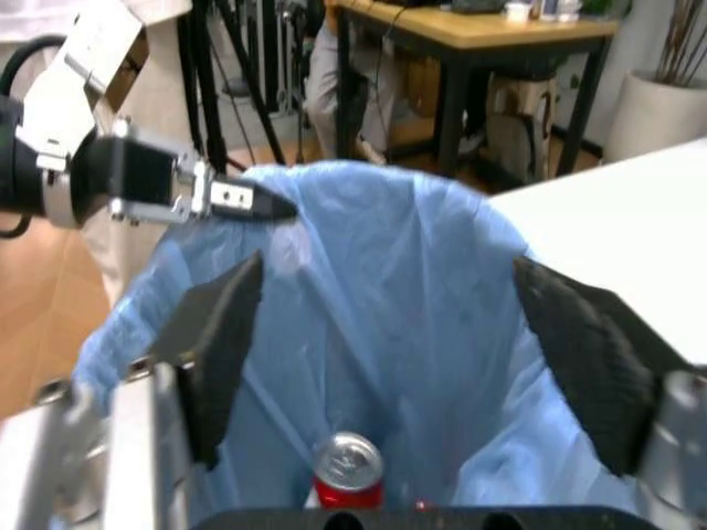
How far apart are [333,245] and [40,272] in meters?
1.828

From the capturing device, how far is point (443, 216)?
0.243 m

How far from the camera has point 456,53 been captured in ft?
3.650

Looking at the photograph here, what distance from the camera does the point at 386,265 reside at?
27.1 centimetres

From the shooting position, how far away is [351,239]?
27.4 centimetres

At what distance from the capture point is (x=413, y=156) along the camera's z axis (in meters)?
2.304

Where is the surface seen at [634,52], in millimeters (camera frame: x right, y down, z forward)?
(1709, -981, 2154)

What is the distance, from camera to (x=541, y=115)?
2086mm

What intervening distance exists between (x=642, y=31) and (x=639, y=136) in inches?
25.39

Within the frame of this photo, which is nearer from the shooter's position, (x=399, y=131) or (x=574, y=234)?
(x=574, y=234)

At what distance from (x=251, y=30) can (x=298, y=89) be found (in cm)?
52.2

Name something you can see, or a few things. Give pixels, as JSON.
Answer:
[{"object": "crushed red can", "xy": [348, 473]}]

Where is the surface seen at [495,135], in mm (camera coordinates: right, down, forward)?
(774, -539, 1926)

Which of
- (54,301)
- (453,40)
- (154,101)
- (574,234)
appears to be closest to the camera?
(574,234)

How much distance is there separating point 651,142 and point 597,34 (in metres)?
0.795

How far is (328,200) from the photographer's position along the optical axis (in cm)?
27.0

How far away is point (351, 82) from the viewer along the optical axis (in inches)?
76.14

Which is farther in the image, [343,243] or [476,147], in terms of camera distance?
[476,147]
